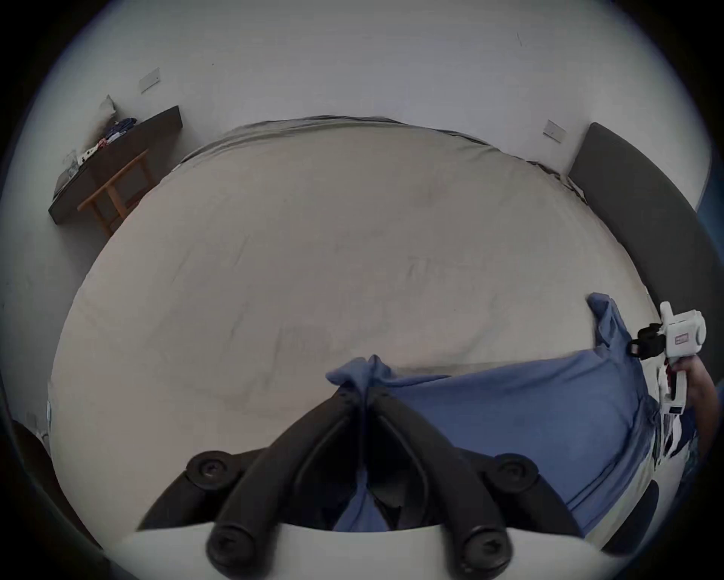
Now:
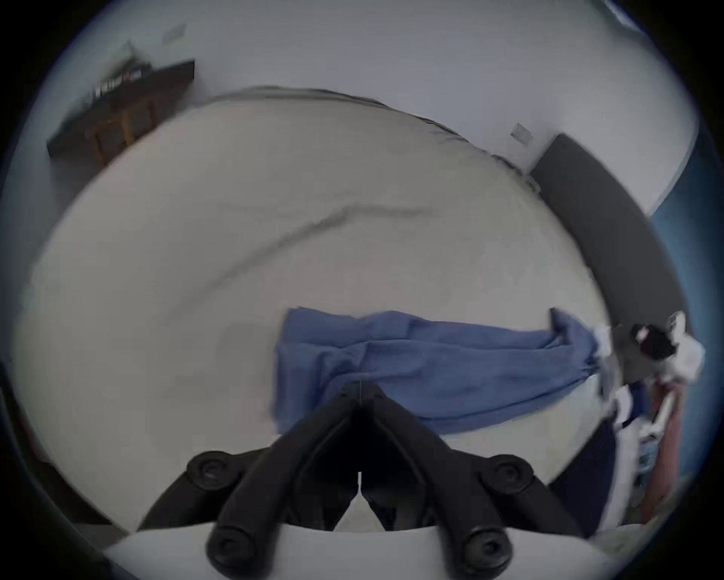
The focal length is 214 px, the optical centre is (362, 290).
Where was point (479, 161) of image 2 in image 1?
[520, 181]
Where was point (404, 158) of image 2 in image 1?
[432, 219]
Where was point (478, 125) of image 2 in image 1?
[506, 128]
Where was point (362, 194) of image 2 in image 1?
[369, 340]
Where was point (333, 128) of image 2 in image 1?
[329, 182]
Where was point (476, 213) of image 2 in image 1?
[537, 297]
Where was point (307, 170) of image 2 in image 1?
[284, 299]
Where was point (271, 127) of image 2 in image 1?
[247, 201]
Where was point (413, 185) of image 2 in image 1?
[451, 280]
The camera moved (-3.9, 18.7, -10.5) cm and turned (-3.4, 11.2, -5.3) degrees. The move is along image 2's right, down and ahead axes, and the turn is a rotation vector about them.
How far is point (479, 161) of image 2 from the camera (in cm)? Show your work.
In image 1: (520, 181)
Lens distortion: too large to triangulate
Depth by eye ~ 70.9 cm
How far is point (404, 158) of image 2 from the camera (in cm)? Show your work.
In image 1: (432, 219)
Lens distortion: too large to triangulate
Depth by eye ~ 45.0 cm
